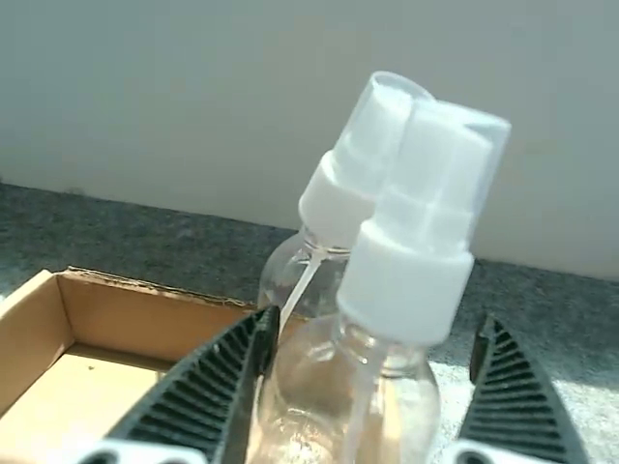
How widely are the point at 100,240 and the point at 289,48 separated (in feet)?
0.56

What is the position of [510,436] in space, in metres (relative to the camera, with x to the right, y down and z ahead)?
(0.034, 0.036, 0.077)

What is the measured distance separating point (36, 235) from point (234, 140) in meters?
0.14

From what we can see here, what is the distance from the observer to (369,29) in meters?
0.26

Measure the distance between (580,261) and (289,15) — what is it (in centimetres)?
26.3

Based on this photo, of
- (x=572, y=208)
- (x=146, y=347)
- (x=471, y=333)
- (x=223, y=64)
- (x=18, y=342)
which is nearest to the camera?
(x=18, y=342)

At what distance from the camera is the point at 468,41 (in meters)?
0.26

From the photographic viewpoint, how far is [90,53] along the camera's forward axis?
27.6 cm

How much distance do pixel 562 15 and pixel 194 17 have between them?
21.1cm

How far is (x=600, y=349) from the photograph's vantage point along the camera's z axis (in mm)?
253

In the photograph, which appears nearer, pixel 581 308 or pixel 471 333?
pixel 471 333

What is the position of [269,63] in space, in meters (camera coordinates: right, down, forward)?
(-0.031, -0.105, 0.271)

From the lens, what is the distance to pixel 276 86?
0.28m

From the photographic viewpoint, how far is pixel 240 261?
0.28 meters

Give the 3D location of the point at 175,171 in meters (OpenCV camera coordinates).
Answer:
(-0.103, -0.044, 0.310)

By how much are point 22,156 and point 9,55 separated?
70 millimetres

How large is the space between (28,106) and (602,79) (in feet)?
1.20

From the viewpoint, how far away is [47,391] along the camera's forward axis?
0.593 feet

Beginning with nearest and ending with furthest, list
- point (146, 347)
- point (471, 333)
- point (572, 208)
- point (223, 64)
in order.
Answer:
point (146, 347) < point (471, 333) < point (223, 64) < point (572, 208)

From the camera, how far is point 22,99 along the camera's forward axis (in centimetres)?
29.4

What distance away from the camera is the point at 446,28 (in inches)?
9.98

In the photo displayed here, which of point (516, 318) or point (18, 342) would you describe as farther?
point (516, 318)

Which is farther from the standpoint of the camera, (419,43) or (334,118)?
(334,118)
